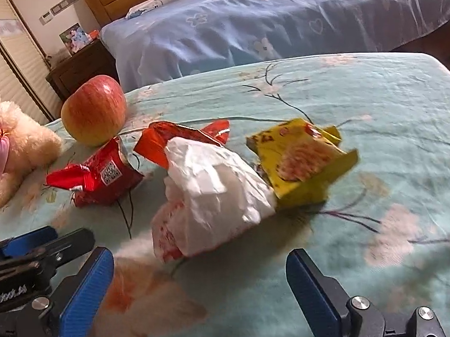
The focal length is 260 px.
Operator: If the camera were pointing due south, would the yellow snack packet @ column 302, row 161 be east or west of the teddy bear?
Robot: west
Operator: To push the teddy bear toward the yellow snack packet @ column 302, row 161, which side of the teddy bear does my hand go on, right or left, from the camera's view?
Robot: left
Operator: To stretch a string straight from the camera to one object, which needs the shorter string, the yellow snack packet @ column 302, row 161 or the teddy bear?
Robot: the yellow snack packet
